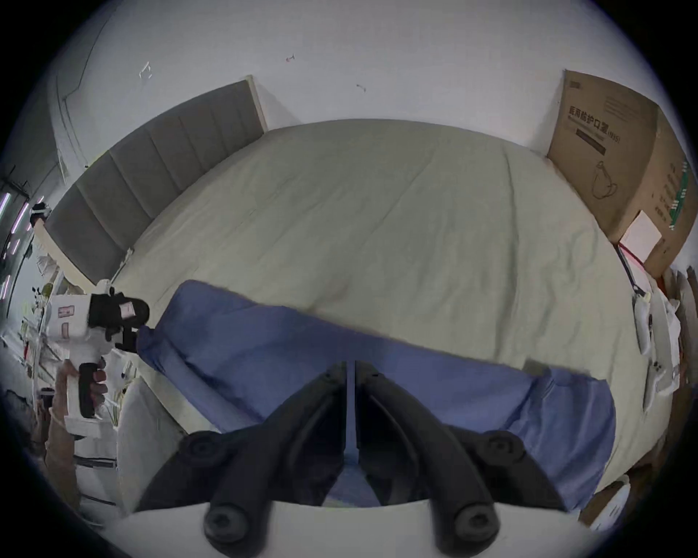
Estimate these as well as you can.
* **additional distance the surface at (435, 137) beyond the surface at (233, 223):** 7.5 inches
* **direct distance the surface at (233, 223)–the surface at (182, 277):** 5.9 inches
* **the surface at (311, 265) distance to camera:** 11.0 inches
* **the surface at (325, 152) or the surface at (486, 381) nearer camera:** The surface at (486, 381)
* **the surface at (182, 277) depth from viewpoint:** 12.0 inches
